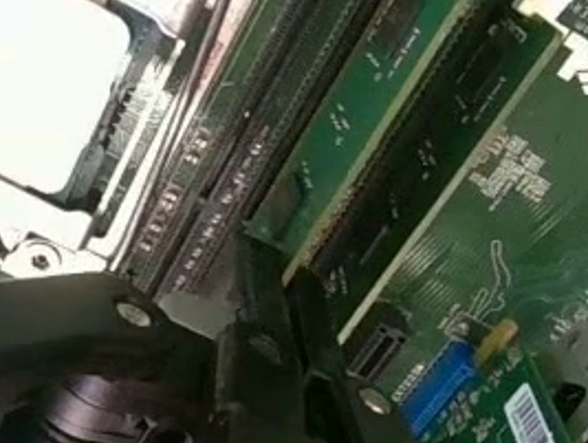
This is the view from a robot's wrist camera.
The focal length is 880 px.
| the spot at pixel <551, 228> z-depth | 18.6 centimeters. |
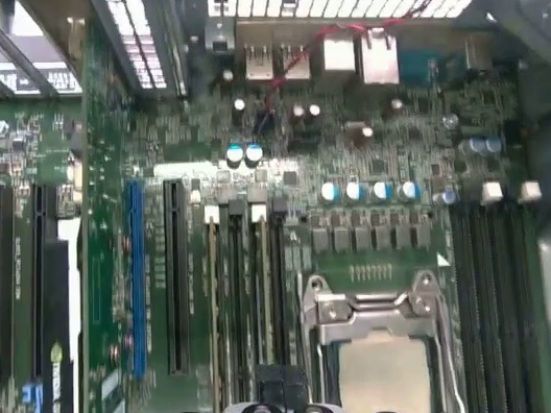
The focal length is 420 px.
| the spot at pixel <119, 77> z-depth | 17.1 centimeters. |
